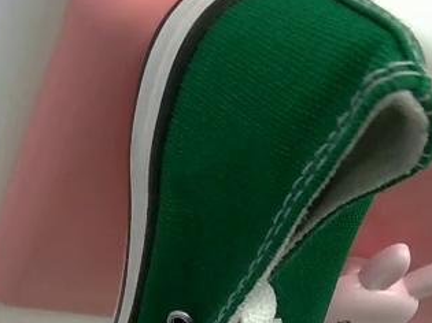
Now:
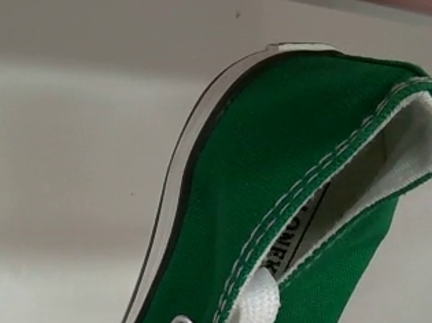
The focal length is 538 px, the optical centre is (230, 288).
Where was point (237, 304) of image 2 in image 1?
moved
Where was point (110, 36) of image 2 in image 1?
hidden
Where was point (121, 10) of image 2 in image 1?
hidden
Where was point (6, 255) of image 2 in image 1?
out of view
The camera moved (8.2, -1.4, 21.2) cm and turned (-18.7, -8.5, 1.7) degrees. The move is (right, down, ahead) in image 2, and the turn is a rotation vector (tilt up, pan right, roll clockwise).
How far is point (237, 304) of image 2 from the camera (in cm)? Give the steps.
In image 1: it moved, so can't triangulate
Estimated depth ≈ 11.8 cm
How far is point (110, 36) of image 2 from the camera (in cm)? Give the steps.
In image 1: hidden, so can't triangulate
Estimated depth ≈ 29.7 cm
